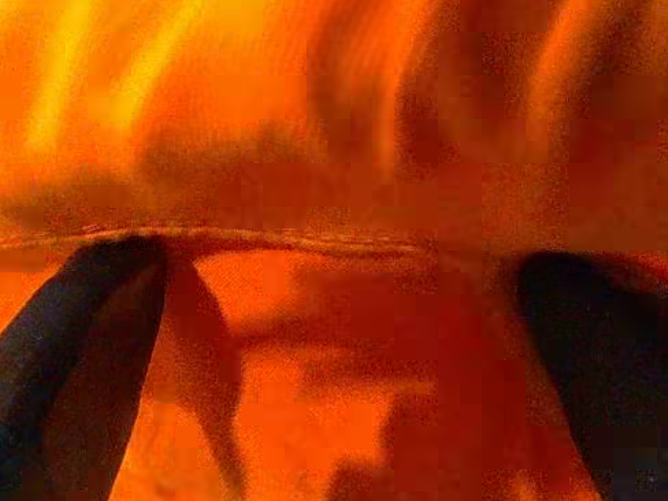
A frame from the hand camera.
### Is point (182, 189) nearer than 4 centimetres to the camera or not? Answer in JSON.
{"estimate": false}

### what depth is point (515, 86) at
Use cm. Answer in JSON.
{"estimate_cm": 6}

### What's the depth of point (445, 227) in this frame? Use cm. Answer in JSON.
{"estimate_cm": 8}

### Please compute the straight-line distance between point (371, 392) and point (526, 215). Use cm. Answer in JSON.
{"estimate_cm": 5}

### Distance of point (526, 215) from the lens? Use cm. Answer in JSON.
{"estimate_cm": 7}

